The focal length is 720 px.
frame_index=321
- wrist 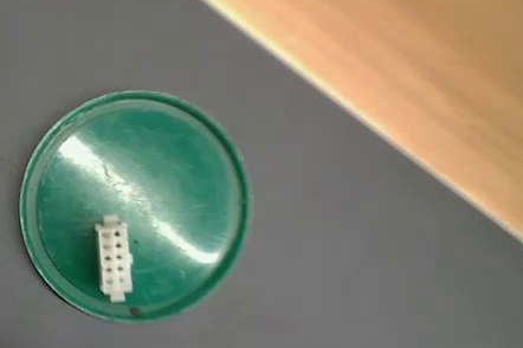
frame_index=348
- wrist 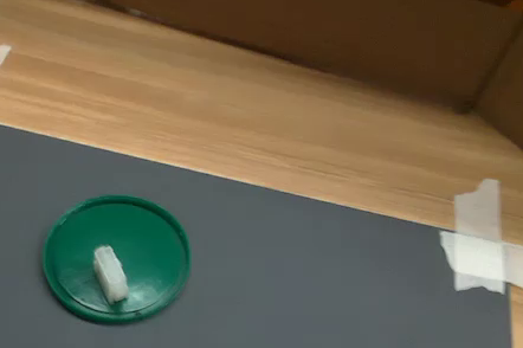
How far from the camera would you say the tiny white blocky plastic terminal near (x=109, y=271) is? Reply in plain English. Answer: Looks like 40.6 cm.
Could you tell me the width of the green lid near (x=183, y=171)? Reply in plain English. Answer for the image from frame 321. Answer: That'd be about 9.3 cm.
